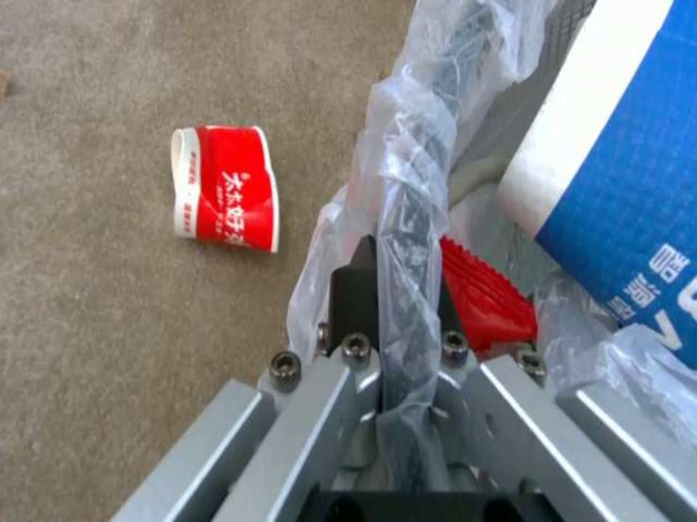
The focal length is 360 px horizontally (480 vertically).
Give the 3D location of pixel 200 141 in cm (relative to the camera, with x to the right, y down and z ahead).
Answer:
(-15.4, -9.7, 37.1)

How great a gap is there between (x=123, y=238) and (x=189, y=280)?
0.279 ft

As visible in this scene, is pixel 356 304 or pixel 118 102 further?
pixel 118 102

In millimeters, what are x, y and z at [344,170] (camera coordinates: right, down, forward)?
(-5, -97, 488)

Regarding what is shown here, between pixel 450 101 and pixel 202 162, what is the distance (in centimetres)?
30.9

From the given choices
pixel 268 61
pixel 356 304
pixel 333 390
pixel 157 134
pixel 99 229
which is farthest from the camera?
pixel 268 61

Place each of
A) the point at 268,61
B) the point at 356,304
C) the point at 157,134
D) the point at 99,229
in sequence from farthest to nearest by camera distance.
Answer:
the point at 268,61 > the point at 157,134 > the point at 99,229 > the point at 356,304

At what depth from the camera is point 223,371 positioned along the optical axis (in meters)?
0.363

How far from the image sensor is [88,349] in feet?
1.139

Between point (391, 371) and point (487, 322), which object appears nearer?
point (391, 371)

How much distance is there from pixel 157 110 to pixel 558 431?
0.530m

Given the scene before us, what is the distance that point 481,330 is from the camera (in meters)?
0.120

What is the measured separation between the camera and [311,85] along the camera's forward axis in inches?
21.28

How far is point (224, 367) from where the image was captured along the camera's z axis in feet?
1.196

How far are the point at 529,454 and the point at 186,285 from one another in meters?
0.384

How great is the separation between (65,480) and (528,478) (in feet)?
1.257

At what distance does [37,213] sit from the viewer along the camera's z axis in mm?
389

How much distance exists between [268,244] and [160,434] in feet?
0.562

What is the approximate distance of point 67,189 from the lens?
15.95 inches

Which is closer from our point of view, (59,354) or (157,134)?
(59,354)

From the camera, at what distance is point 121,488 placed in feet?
1.019

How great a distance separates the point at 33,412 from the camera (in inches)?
12.60

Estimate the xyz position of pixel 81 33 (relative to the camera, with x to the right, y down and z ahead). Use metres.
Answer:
(-0.378, -0.246, 0.497)
